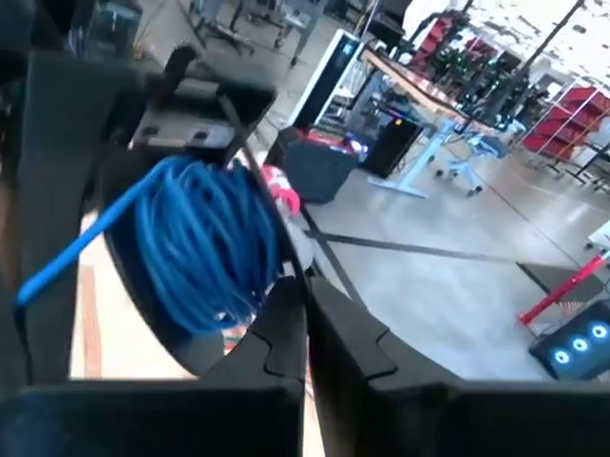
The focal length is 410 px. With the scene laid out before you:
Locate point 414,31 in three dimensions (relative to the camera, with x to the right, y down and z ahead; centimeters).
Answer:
(100.0, -181.8, 384.5)

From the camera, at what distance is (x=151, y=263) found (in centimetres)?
10.7

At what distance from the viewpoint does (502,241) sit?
3.982 metres

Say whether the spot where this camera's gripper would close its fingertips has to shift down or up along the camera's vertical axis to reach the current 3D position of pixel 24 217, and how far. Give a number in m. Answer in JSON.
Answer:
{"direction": "up", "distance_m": 0.020}

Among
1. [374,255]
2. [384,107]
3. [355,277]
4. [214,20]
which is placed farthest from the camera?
[214,20]

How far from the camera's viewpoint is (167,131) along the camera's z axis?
127 mm

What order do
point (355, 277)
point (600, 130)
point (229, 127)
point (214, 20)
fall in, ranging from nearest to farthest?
point (229, 127), point (355, 277), point (214, 20), point (600, 130)

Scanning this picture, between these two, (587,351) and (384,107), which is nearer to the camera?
(587,351)

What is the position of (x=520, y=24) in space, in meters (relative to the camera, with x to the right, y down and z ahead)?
(1.868, -1.782, 3.729)

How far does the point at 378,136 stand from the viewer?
3525 millimetres

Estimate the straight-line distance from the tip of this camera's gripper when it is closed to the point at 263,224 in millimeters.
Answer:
22

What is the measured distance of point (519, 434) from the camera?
0.037 m

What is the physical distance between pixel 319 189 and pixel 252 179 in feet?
8.458

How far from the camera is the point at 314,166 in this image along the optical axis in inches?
98.93

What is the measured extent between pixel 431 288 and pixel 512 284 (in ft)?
3.470

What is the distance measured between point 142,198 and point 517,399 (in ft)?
0.319

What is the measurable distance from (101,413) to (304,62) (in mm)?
5557

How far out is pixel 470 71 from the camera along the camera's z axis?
3.668 m

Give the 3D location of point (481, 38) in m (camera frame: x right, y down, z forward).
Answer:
(1.539, -1.675, 3.734)

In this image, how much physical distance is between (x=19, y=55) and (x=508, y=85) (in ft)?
13.569

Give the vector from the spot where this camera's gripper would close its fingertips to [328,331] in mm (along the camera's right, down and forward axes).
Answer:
(4, 2, -32)

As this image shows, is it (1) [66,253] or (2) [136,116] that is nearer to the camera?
(1) [66,253]

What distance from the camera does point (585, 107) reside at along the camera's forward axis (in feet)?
16.641

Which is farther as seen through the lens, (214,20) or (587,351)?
(214,20)

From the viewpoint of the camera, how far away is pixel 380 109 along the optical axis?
3.527 metres

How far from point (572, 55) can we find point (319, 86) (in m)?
3.824

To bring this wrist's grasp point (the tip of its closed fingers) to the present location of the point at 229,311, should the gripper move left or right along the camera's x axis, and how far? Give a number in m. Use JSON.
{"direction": "left", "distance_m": 0.021}
